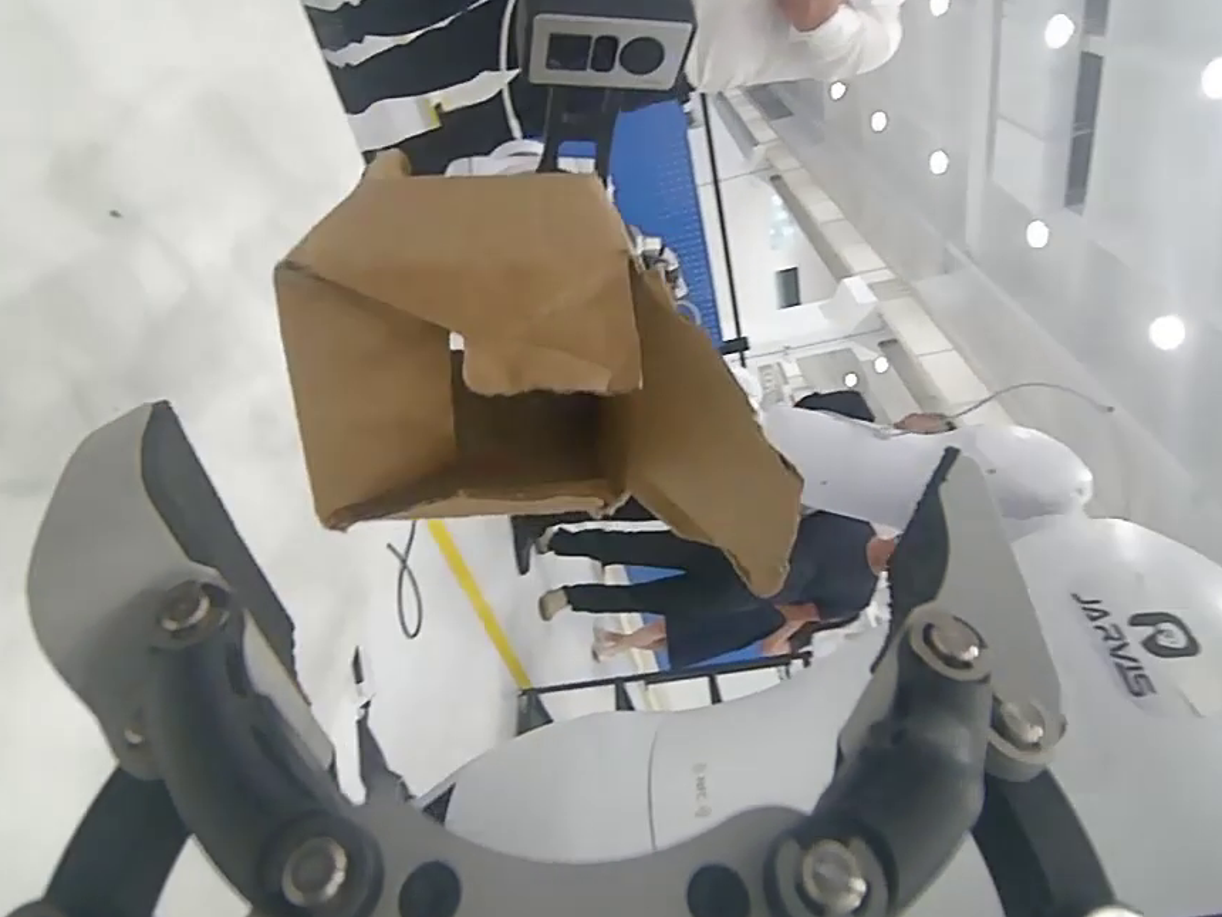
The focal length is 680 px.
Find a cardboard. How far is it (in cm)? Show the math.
Pixel: (409, 248)
Edge pixels: (282, 325), (743, 396)
Span in pixels = sqrt((743 - 282)^2 + (396 - 325)^2) = 466 px
Actual span: about 10.6 cm
Distance = focal length * actual span / span in pixels = 680 * 10.6 / 466 = 15.5 cm
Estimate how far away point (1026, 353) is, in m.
4.707
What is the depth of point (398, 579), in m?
1.835
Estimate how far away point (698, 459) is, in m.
0.155
